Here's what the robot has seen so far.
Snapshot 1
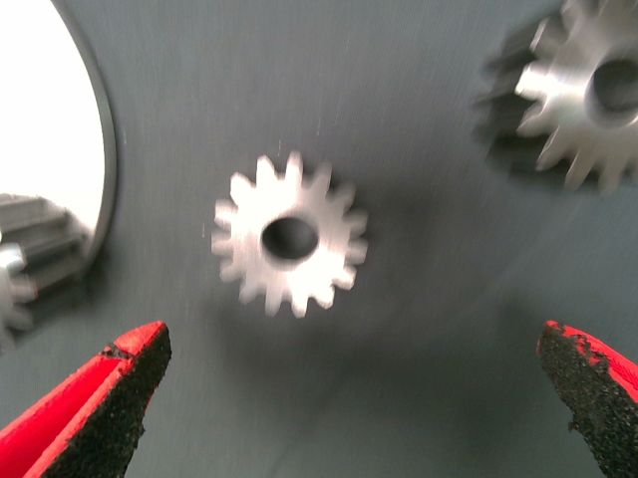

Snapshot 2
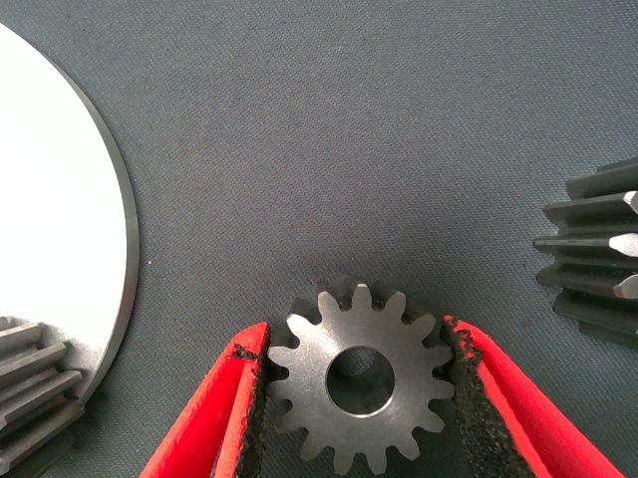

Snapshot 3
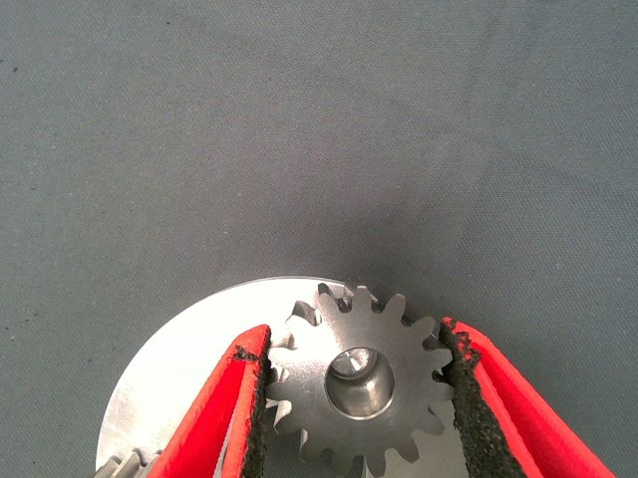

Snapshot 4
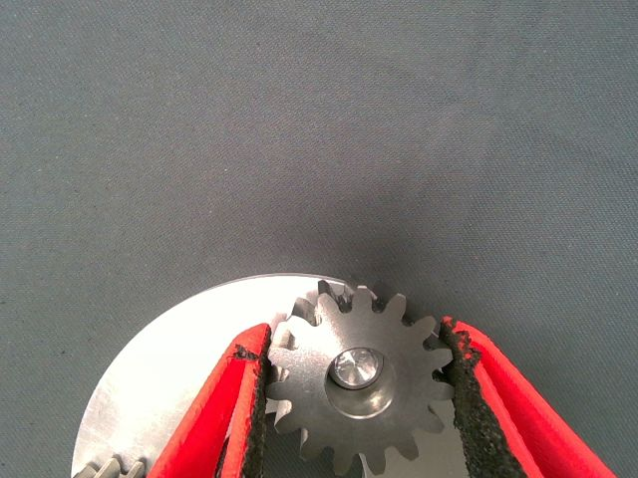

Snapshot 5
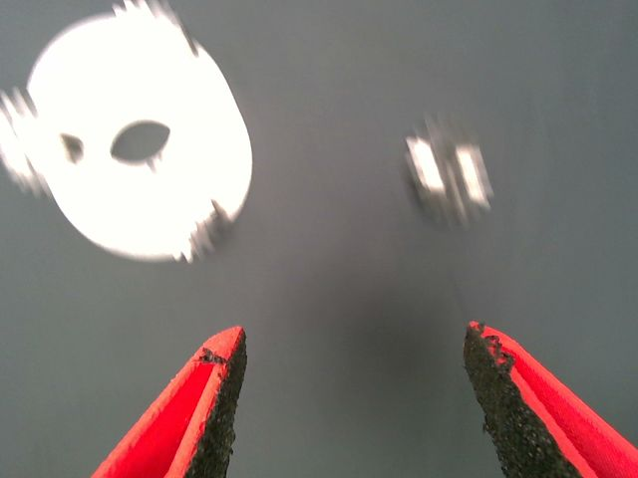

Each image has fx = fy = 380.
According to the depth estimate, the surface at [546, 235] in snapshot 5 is 27.5 centimetres from the camera.
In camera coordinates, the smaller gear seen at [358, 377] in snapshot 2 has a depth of 9.3 centimetres.
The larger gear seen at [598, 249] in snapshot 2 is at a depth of 8.2 centimetres.
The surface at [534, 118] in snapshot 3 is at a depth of 14.3 centimetres.
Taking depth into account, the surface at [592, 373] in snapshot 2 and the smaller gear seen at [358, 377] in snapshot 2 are 6.7 centimetres apart.
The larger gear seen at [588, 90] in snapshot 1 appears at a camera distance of 9.0 centimetres.
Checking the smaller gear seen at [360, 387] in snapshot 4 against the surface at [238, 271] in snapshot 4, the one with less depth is the smaller gear seen at [360, 387] in snapshot 4.
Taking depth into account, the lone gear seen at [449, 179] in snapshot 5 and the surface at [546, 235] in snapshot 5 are 9.2 centimetres apart.
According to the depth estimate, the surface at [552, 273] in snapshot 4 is 12.9 centimetres from the camera.
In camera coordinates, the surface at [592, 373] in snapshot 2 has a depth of 10.4 centimetres.
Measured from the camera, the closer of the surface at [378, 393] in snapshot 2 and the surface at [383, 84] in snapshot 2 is the surface at [378, 393] in snapshot 2.
